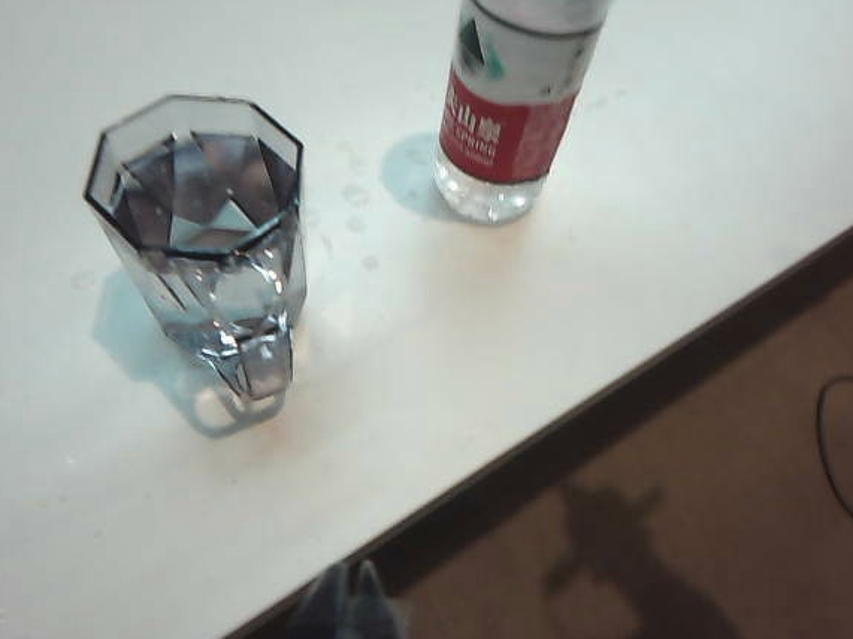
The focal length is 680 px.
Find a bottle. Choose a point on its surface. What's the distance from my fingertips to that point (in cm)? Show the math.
Where the fingertips would meet: pixel (351, 593), depth ≈ 9.5 cm
Bottle: pixel (532, 14), depth ≈ 28.4 cm
Ahead = object depth − fingertip depth = 28.4 − 9.5 = 18.9 cm
Right of the fingertips ≈ 5.7 cm
Down from the fingertips ≈ -16.6 cm
Total distance = √(ahead² + right² + down²) = √(18.9² + 5.7² + (-16.6)²) = 25.8 cm
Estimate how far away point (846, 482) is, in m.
1.231
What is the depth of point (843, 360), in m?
1.358
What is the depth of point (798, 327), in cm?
138.7
